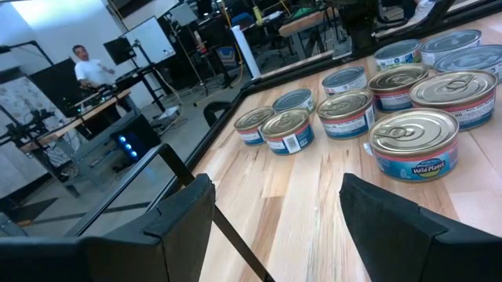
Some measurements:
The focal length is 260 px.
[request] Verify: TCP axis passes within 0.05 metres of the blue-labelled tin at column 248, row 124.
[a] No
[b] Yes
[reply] a
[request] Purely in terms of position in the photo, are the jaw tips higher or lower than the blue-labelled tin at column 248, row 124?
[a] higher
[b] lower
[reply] b
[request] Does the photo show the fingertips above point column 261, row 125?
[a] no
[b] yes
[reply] a
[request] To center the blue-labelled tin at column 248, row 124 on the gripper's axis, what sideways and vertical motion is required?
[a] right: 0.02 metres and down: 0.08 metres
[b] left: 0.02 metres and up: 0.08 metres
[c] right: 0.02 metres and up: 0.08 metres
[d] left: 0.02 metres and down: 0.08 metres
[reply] d
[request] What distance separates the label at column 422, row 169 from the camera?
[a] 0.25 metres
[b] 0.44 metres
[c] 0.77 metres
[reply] a
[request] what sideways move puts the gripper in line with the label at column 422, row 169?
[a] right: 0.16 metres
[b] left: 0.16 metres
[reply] a
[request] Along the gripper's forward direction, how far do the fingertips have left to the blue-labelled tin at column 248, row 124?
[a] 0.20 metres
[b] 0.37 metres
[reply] b
